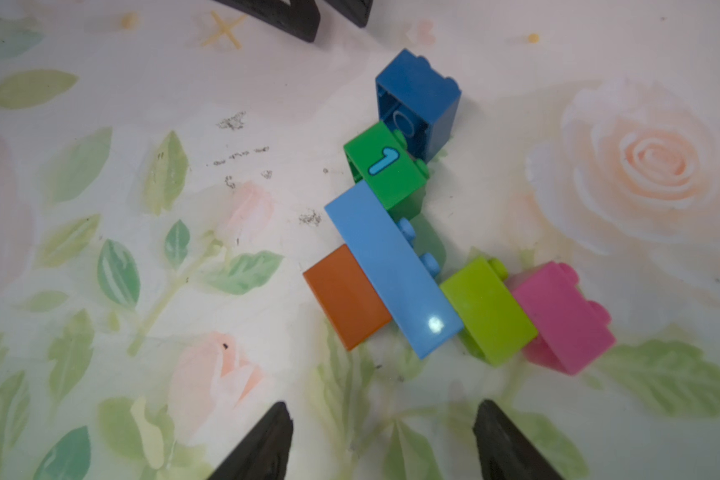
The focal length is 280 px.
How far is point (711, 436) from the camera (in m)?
0.112
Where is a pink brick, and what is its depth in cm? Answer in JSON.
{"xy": [569, 319], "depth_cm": 9.4}
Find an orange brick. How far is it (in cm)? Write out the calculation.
Position in the image: (347, 296)
Opposite edges: (322, 259), (370, 335)
Apparent size = √((370 - 322)² + (335 - 259)²) = 90 px
Real size ≈ 3.1 cm
Depth = focal length · real size / apparent size = 280 · 3.1 / 90 = 9.6 cm
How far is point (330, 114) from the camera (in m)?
0.150
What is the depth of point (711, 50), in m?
0.143
